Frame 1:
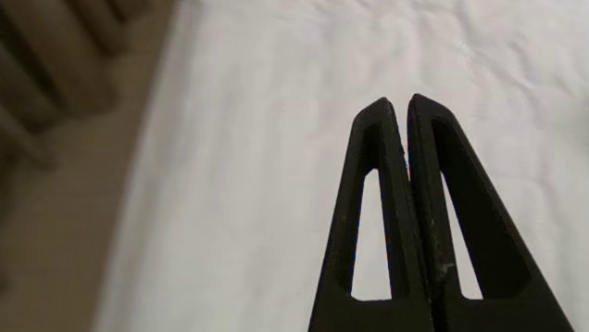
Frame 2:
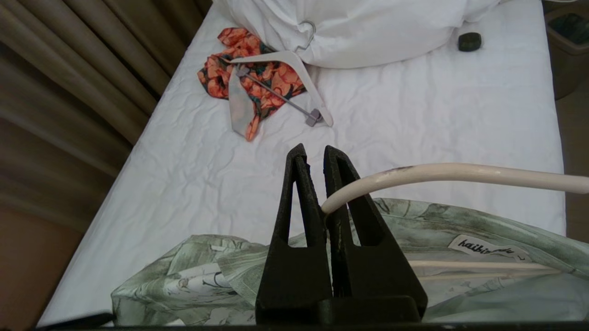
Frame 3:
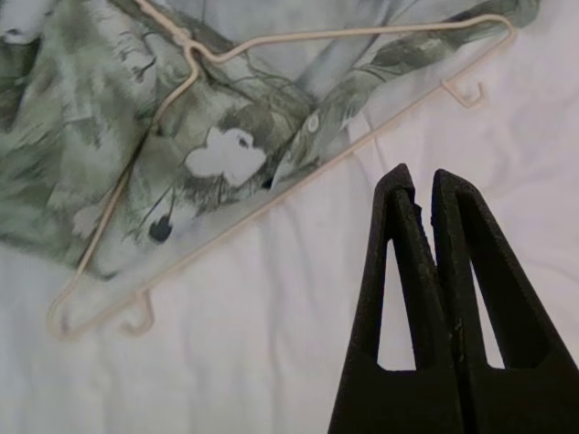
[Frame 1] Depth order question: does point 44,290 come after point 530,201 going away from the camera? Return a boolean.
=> True
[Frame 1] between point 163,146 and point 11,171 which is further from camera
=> point 11,171
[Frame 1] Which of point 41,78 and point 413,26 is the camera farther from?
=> point 41,78
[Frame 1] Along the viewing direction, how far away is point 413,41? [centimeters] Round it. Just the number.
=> 78
